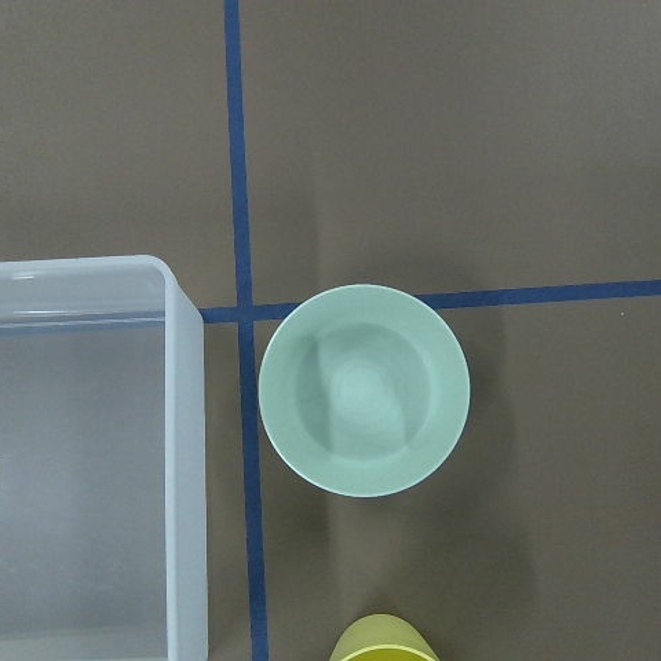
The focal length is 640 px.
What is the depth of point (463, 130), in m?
0.424
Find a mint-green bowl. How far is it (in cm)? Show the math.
Location: (364, 379)
Endpoints: (364, 285), (364, 496)
Size in pixels = 496 - 285 = 211 px
Real size ≈ 12.0 cm
Distance from the camera = focal length · real size / size in pixels = 640 · 12.0 / 211 = 36.4 cm
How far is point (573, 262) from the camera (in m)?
0.414
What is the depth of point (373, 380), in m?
0.404
